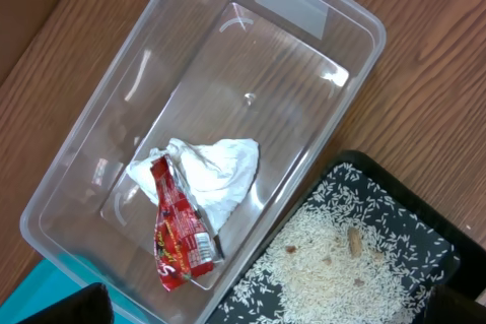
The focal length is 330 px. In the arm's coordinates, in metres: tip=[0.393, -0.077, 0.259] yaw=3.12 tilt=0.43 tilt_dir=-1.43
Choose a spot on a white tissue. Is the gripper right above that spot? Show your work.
White tissue: at (216, 167)
Where the gripper would land: (286, 213)
Gap right in the image: about -0.073 m
Gap up in the image: about 0.048 m
Image right, in the arm's axes = (cos(yaw), sin(yaw)) = (cos(3.12), sin(3.12)) = (-1.000, 0.022)
Image up, in the arm's axes = (-sin(yaw), cos(yaw)) = (-0.022, -1.000)
Move = gap right * image right + gap up * image up = -0.073 * (-1.000, 0.022) + 0.048 * (-0.022, -1.000) = (0.072, -0.050) m
Target = tip + move = (0.393, -0.077) + (0.072, -0.050) = (0.465, -0.127) m
Distance to move = sqrt(0.072^2 + (-0.050)^2) = 0.088 m
Lined up (within 0.02 m)? 0.088 >= 0.02, so no
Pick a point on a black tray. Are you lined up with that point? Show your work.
Black tray: at (469, 268)
Where the gripper would land: (286, 213)
Gap right in the image: about 0.185 m
Gap up in the image: about -0.053 m
Image right, in the arm's axes = (cos(yaw), sin(yaw)) = (cos(3.12), sin(3.12)) = (-1.000, 0.022)
Image up, in the arm's axes = (-sin(yaw), cos(yaw)) = (-0.022, -1.000)
Move = gap right * image right + gap up * image up = 0.185 * (-1.000, 0.022) + (-0.053) * (-0.022, -1.000) = (-0.184, 0.057) m
Target = tip + move = (0.393, -0.077) + (-0.184, 0.057) = (0.209, -0.020) m
Distance to move = sqrt((-0.184)^2 + 0.057^2) = 0.193 m
Lined up (within 0.02 m)? 0.193 >= 0.02, so no
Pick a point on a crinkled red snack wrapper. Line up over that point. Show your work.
Crinkled red snack wrapper: at (185, 249)
Where the gripper would land: (286, 213)
Gap right in the image: about -0.104 m
Gap up in the image: about -0.037 m
Image right, in the arm's axes = (cos(yaw), sin(yaw)) = (cos(3.12), sin(3.12)) = (-1.000, 0.022)
Image up, in the arm's axes = (-sin(yaw), cos(yaw)) = (-0.022, -1.000)
Move = gap right * image right + gap up * image up = -0.104 * (-1.000, 0.022) + (-0.037) * (-0.022, -1.000) = (0.105, 0.035) m
Target = tip + move = (0.393, -0.077) + (0.105, 0.035) = (0.498, -0.042) m
Distance to move = sqrt(0.105^2 + 0.035^2) = 0.111 m
Lined up to begin with (within 0.02 m)? 0.111 >= 0.02, so no
